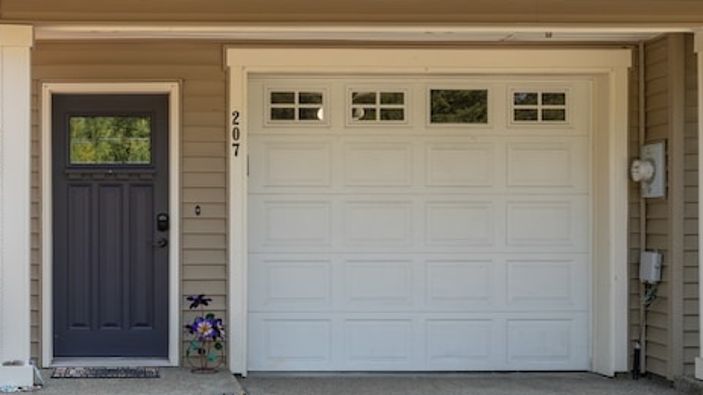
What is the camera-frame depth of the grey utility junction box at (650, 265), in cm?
692.6
